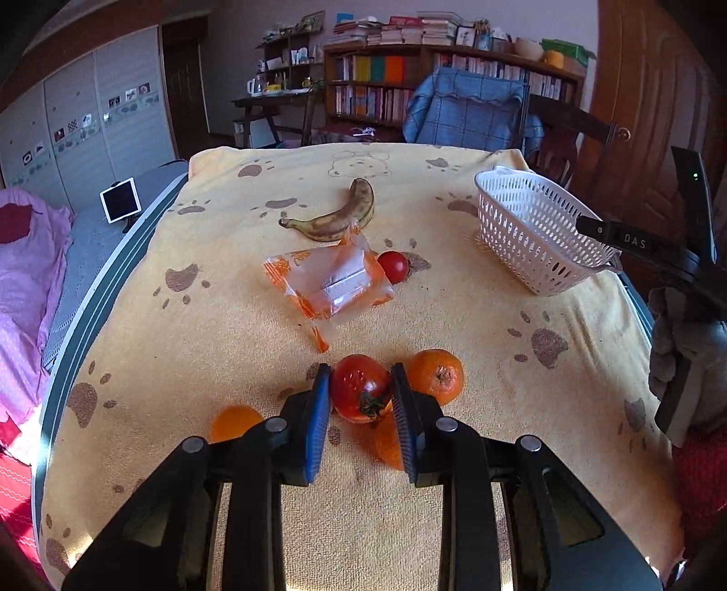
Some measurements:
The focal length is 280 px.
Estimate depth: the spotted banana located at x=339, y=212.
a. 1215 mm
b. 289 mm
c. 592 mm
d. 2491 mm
b
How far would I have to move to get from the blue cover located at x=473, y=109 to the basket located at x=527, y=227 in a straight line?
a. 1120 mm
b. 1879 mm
a
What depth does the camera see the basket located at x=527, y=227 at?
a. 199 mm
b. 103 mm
a
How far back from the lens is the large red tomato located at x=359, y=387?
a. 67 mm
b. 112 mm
b
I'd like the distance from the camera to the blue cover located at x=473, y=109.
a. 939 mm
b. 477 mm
a
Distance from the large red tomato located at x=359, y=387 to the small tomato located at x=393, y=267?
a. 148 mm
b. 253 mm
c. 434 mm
a
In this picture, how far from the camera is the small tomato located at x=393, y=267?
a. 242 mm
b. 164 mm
a
